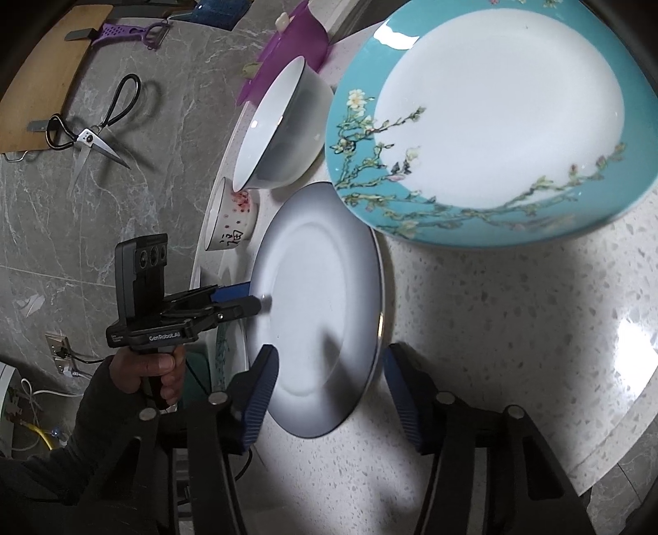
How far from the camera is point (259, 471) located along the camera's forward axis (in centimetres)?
27.3

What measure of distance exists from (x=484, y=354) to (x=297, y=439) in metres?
0.187

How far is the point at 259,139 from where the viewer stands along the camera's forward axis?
0.915ft

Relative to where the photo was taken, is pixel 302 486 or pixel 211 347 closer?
pixel 302 486

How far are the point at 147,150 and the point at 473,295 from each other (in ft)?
1.793

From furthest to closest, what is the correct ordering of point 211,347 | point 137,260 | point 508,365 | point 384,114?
point 211,347
point 137,260
point 384,114
point 508,365

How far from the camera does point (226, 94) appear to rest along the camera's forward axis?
0.355 metres

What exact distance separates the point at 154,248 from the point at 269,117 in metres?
0.218

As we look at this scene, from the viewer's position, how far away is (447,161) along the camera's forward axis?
0.111m

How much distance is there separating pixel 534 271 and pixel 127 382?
34.9 cm

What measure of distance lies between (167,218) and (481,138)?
0.536 metres

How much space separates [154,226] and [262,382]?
1.622ft

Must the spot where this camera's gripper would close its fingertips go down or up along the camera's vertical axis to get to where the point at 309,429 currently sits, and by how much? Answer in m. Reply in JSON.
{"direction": "down", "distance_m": 0.076}

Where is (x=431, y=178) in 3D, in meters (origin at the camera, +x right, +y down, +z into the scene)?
(0.053, -0.056, 0.116)

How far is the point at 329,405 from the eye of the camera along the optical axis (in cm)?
15.7

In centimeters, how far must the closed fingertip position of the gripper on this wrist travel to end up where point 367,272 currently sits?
5.2

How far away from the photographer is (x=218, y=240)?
31.0 centimetres

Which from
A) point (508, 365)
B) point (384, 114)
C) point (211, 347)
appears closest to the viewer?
point (508, 365)

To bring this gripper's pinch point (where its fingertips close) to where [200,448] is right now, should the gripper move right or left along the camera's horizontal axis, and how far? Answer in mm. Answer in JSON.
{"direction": "left", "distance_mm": 39}

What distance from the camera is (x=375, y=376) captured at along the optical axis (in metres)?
0.139

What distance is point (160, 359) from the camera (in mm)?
212

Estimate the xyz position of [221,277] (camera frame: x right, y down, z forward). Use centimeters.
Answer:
(-21.8, -1.4, 46.5)

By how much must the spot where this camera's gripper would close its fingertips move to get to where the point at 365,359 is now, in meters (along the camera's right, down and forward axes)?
(0.019, 0.006, 0.009)

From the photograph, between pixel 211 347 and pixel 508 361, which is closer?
pixel 508 361

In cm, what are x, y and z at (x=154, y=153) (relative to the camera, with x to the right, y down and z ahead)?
(-34.0, -25.4, 34.7)

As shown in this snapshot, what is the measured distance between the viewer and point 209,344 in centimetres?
53.6
